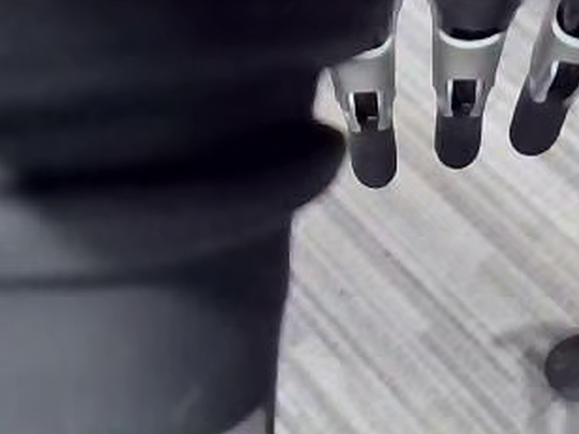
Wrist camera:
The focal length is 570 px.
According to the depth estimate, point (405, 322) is sixty-seven centimetres from the camera.
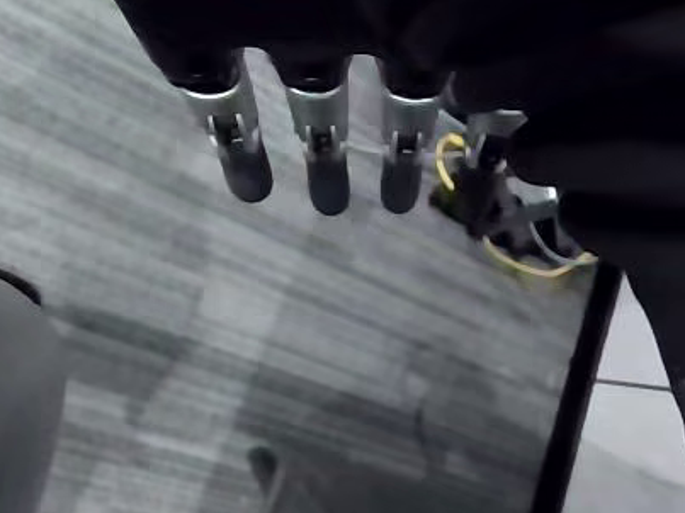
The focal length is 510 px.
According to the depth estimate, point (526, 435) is seventy-six centimetres from the camera.
